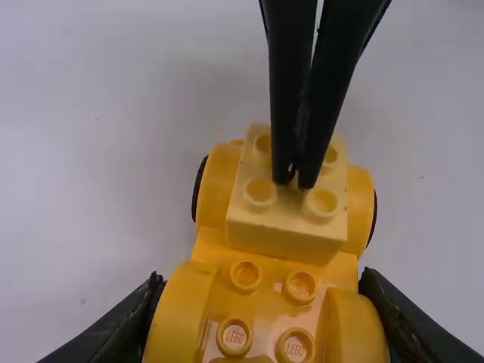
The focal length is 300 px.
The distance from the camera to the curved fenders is 6.9 centimetres.
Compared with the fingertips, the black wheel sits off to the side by 1.8 centimetres to the left.
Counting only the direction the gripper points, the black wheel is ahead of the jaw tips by 1.9 centimetres.
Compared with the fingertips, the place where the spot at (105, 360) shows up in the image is lower.
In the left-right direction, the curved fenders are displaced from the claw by 1.6 centimetres to the left.
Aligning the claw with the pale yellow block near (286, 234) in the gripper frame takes 1.0 centimetres to the right and 2.4 centimetres up.
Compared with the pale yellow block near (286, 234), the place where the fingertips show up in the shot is lower.
